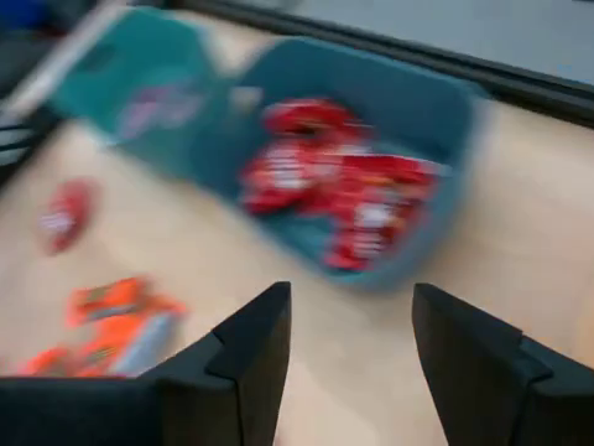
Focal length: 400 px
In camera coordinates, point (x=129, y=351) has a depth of 32 cm.
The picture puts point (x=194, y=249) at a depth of 37 cm.
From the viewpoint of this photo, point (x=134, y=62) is 51 cm away.
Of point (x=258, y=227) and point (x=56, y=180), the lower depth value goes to point (x=258, y=227).
